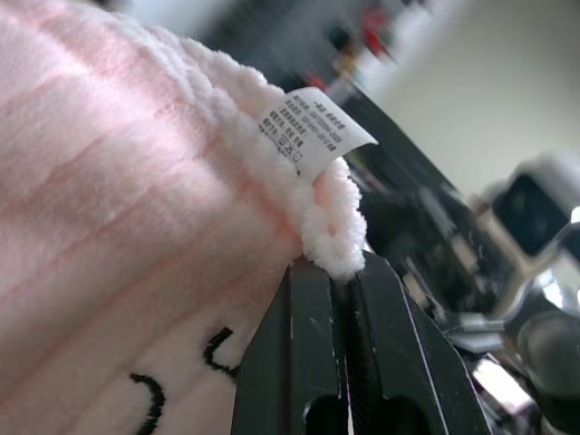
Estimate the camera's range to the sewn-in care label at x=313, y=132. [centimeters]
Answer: 10.3 centimeters
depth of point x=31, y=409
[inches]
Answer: 3.2 inches
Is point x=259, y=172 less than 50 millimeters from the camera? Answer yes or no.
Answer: no
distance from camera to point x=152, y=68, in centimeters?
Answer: 10.5 centimeters
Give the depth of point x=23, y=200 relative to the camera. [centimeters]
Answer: 8.3 centimeters
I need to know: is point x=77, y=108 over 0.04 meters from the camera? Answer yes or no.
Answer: yes
